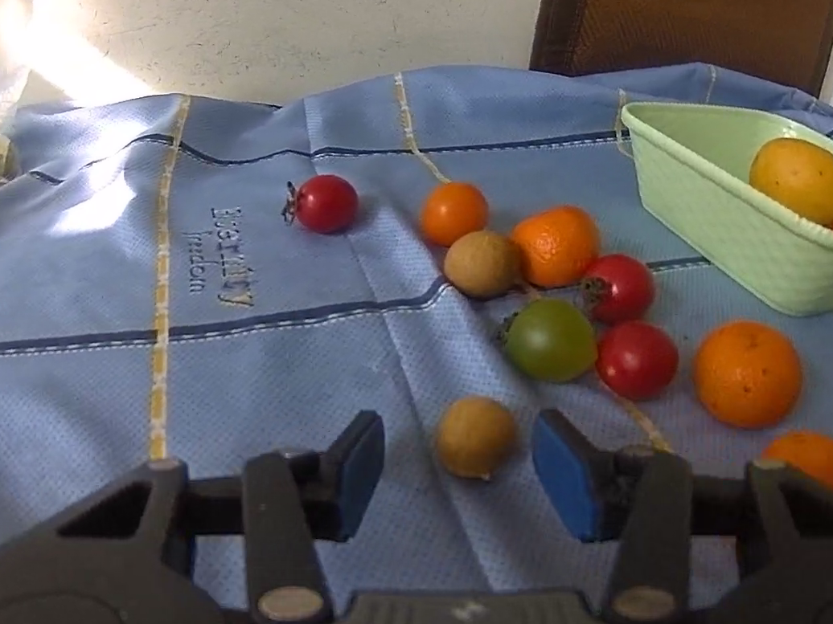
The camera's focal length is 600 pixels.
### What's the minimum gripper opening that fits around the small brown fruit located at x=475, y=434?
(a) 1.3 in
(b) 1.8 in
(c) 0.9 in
(c)

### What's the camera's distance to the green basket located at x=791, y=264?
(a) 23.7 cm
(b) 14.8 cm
(a)

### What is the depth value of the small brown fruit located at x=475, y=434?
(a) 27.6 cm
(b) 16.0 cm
(b)

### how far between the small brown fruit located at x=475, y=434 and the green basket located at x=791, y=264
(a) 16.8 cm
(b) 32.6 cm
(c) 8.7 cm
(a)

